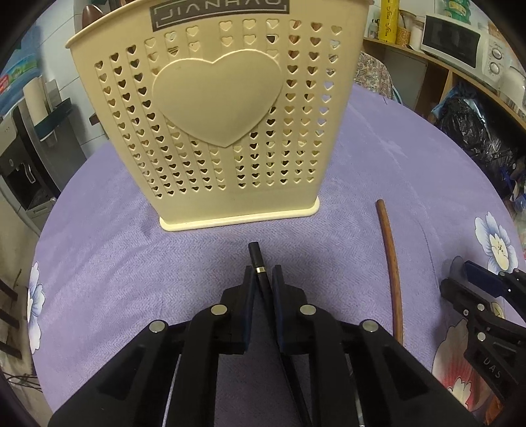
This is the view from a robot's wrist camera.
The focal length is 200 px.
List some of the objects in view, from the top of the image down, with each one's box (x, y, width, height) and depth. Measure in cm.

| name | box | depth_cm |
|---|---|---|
| beige plastic basket | [66, 0, 302, 231] | 8.0 |
| floral fabric chair | [354, 51, 39, 48] | 51.4 |
| brown wooden chopstick | [375, 199, 28, 146] | 12.0 |

